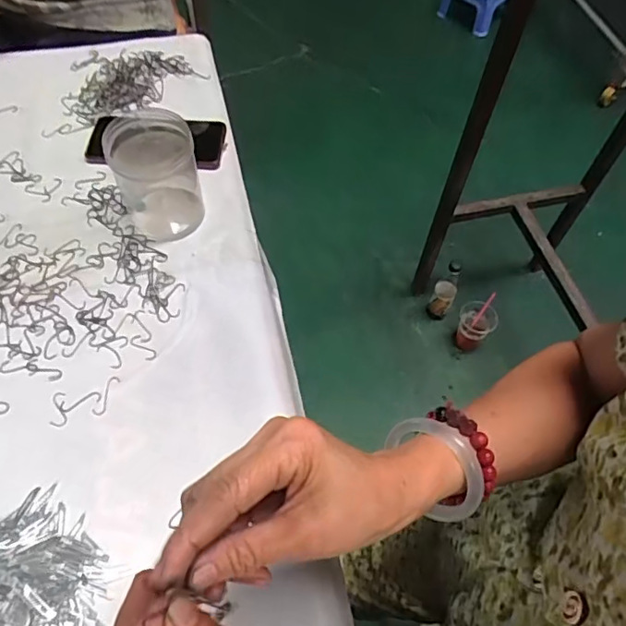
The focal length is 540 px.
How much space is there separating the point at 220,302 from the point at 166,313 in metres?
0.057

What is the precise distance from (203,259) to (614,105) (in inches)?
85.93

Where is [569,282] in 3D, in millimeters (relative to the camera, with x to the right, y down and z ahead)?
(590, -69, 1249)

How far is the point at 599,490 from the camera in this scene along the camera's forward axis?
296 millimetres

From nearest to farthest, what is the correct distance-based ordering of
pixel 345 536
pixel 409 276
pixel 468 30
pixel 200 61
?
pixel 345 536, pixel 200 61, pixel 409 276, pixel 468 30

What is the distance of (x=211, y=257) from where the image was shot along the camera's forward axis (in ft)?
2.028

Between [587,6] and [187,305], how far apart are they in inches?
67.38

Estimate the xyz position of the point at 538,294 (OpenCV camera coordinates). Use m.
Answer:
(0.683, -0.054, 1.640)

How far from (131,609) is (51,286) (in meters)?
0.447

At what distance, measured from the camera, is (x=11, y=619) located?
419 mm

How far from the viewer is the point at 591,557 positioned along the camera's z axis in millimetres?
292

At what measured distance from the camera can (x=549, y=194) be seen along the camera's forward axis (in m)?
1.349

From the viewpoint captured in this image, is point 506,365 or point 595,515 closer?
point 595,515

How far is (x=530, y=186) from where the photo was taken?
7.618ft

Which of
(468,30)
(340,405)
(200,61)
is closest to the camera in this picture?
(200,61)

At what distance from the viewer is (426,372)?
1.471 metres

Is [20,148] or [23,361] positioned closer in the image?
[23,361]

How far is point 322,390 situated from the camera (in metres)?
1.402

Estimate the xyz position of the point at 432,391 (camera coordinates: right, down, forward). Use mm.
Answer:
(320, 209, 1452)

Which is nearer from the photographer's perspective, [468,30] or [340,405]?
[340,405]

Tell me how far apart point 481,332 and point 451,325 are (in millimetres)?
103

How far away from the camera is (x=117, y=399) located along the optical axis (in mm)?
525

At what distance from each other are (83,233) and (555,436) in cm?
52.9
